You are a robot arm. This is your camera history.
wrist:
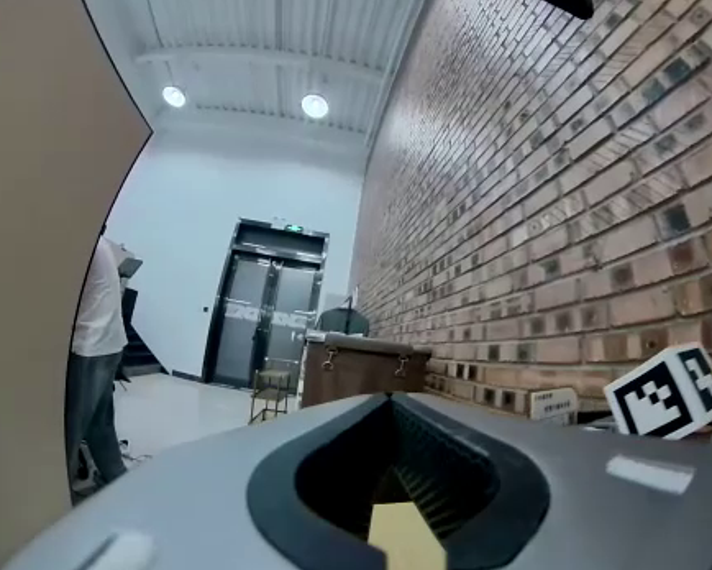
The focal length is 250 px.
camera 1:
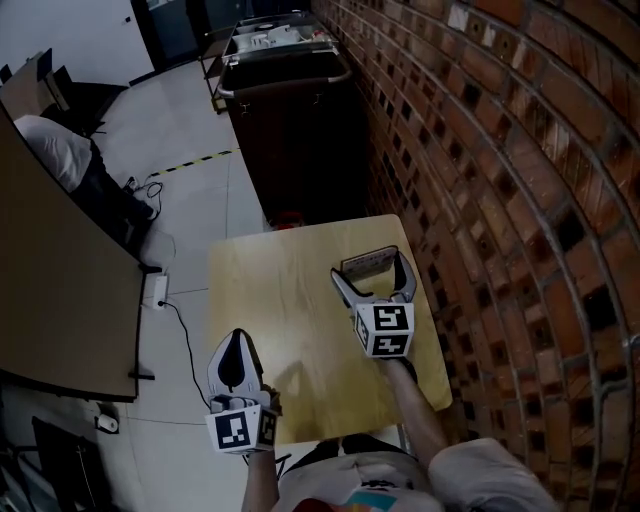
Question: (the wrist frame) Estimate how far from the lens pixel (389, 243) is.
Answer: roughly 1.99 m

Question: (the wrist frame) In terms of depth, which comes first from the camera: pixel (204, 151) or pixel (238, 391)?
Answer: pixel (238, 391)

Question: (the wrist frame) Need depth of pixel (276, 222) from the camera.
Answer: roughly 4.67 m

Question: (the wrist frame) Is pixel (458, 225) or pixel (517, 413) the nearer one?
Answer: pixel (517, 413)

